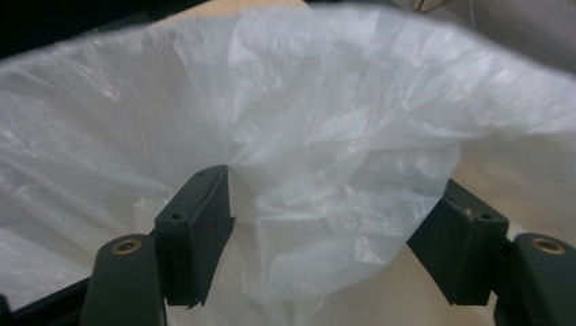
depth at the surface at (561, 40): 4.9ft
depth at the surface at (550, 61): 4.6ft
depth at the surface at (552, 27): 5.0ft
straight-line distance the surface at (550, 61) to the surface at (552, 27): 0.9ft
